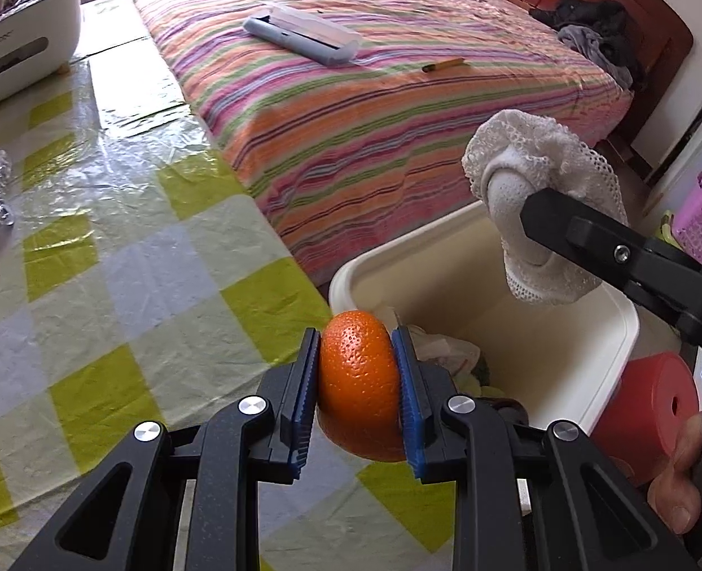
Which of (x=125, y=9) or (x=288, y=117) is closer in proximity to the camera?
(x=288, y=117)

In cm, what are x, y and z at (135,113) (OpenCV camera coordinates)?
(-19.3, -14.8, 23.7)

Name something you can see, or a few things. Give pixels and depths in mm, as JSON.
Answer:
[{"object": "orange", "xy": [360, 389], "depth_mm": 96}]

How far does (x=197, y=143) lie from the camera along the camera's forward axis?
22.7cm

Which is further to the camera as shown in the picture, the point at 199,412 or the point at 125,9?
the point at 125,9

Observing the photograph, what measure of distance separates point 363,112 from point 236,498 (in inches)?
13.15

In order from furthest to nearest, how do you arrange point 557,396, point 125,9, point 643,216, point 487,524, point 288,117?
point 643,216, point 125,9, point 288,117, point 557,396, point 487,524

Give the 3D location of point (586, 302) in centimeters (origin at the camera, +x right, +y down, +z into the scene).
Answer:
(20.8, 1.9, 25.8)

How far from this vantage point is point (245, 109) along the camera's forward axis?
0.270m

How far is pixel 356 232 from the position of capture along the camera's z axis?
0.446 meters

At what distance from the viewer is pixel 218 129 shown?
277 millimetres

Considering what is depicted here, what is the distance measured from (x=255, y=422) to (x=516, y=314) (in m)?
0.313

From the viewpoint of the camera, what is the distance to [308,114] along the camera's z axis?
283mm

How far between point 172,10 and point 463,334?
2.276ft

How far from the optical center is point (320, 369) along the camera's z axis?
0.107 metres

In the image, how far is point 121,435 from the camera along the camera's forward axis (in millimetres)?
123

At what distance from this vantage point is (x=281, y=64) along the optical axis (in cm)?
30.2

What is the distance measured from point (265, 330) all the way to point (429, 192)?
0.403m
